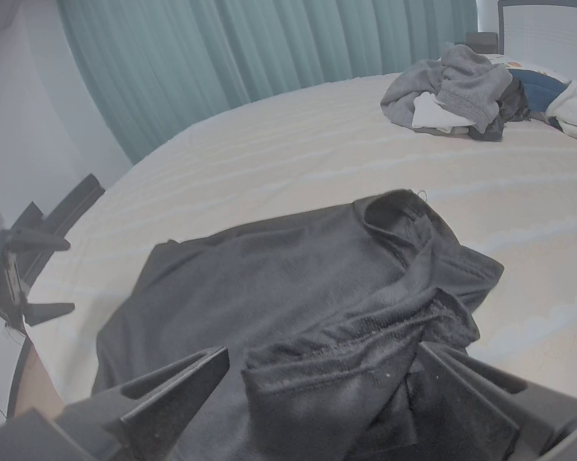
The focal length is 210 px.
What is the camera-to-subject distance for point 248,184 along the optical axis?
310 mm

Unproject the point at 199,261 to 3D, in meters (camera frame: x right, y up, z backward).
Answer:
(-0.085, -0.028, -0.190)

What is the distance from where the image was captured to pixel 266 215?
9.34 inches

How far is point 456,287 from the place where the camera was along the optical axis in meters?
0.098

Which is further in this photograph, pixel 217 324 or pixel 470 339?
pixel 217 324

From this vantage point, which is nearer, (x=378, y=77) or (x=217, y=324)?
(x=217, y=324)

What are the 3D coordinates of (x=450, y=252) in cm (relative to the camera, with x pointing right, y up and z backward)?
(10.7, -1.4, -11.2)

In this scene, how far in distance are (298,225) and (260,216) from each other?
0.066 metres

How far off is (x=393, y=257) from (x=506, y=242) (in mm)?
105

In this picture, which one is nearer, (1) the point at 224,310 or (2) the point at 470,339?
(2) the point at 470,339

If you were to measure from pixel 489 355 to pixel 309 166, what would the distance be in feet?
0.942

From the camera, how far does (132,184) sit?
66.7 centimetres

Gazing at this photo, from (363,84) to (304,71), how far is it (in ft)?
2.405

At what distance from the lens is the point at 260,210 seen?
0.817 ft

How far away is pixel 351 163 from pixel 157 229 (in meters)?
0.314

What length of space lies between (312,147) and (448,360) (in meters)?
0.342

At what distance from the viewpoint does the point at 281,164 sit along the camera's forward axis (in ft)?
1.069

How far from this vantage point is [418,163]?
0.729 feet

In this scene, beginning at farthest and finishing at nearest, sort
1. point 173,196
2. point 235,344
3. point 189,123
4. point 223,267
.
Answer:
point 189,123
point 173,196
point 223,267
point 235,344

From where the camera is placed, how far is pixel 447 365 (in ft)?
0.179

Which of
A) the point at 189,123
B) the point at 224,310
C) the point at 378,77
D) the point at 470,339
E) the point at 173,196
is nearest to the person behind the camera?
the point at 470,339

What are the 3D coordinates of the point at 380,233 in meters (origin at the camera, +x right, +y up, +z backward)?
(0.065, -0.001, -0.139)

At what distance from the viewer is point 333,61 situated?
115.1 centimetres
